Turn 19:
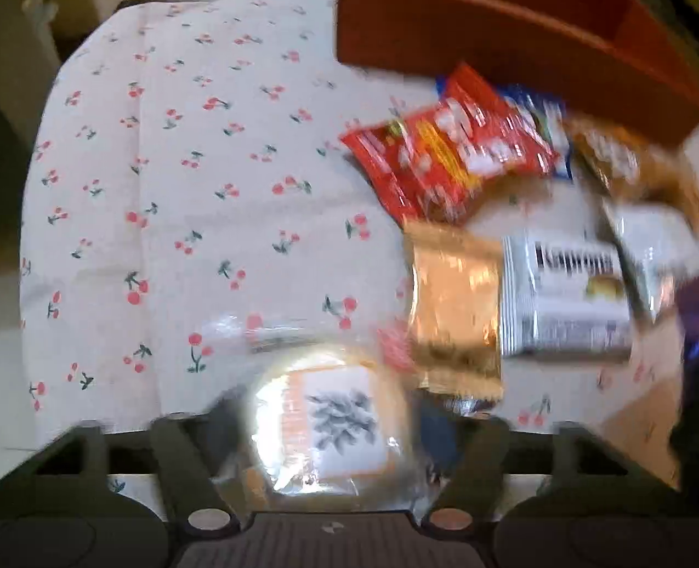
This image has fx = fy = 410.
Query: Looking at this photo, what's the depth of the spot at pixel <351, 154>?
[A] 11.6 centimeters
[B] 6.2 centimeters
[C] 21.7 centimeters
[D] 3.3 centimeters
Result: [C] 21.7 centimeters
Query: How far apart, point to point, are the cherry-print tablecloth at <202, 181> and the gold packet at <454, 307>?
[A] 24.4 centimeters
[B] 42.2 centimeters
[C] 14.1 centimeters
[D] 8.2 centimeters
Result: [C] 14.1 centimeters
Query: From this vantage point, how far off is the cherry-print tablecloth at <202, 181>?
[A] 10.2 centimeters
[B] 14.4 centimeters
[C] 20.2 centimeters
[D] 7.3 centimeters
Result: [C] 20.2 centimeters
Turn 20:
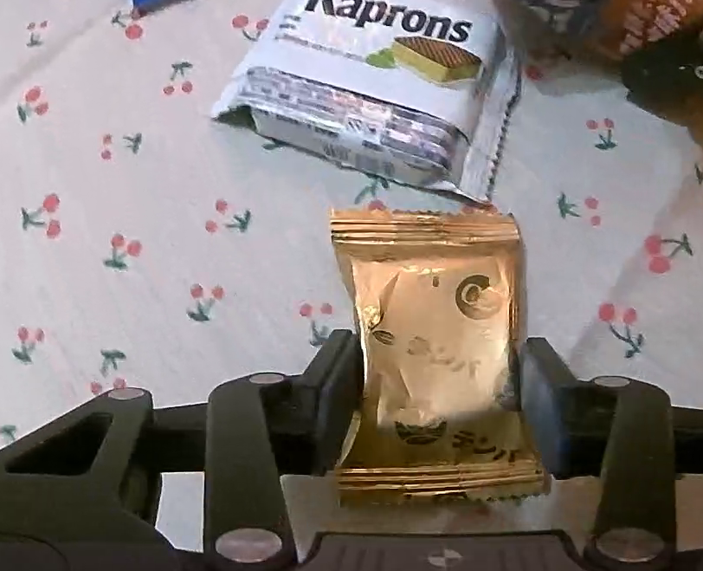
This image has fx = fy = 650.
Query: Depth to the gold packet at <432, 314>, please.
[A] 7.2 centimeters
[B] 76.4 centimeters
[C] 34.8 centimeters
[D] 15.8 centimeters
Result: [D] 15.8 centimeters
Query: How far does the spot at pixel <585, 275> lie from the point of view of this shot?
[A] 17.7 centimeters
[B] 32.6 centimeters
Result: [A] 17.7 centimeters
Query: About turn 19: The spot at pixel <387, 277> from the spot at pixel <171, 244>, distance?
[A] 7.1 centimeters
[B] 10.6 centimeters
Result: [B] 10.6 centimeters
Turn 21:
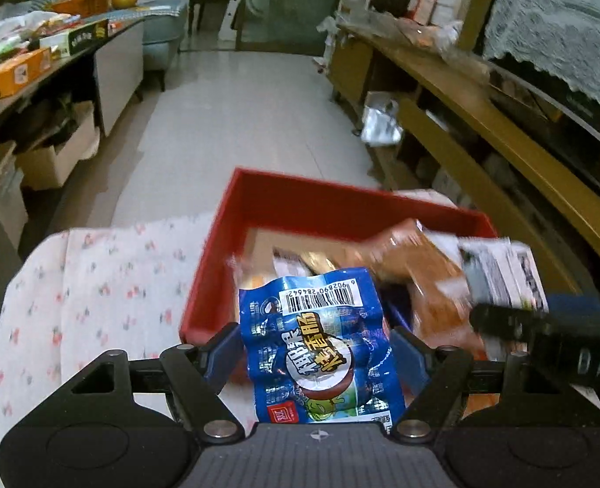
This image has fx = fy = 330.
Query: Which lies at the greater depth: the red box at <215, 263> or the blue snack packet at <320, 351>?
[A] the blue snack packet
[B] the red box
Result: [B] the red box
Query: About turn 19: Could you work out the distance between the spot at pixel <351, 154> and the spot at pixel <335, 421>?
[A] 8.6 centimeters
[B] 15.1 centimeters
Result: [B] 15.1 centimeters
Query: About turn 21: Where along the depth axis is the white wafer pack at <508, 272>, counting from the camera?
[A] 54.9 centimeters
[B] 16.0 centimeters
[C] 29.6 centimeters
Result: [B] 16.0 centimeters
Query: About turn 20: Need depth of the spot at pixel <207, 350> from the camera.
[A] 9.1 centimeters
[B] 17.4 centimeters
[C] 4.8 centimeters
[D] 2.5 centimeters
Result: [B] 17.4 centimeters
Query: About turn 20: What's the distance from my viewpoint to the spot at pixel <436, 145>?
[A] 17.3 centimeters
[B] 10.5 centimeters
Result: [A] 17.3 centimeters
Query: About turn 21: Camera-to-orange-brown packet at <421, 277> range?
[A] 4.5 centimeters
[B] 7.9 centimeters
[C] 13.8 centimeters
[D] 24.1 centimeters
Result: [D] 24.1 centimeters
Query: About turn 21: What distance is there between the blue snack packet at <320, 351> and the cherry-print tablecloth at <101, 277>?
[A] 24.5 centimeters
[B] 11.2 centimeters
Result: [A] 24.5 centimeters
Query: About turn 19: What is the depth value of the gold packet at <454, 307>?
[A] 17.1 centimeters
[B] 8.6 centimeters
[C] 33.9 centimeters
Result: [A] 17.1 centimeters
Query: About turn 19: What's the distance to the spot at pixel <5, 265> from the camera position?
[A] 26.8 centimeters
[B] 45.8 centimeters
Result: [B] 45.8 centimeters
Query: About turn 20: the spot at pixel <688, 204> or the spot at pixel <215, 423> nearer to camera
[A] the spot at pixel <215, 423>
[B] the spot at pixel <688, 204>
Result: [A] the spot at pixel <215, 423>
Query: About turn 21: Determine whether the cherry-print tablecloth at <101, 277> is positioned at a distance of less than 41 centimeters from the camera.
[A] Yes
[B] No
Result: [A] Yes
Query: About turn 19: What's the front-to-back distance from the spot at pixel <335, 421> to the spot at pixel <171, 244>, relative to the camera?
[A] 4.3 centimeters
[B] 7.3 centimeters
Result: [B] 7.3 centimeters
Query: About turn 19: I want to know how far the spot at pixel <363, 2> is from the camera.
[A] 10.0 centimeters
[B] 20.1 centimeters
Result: [B] 20.1 centimeters
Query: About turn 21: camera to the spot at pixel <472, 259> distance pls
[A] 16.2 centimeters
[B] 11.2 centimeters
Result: [A] 16.2 centimeters
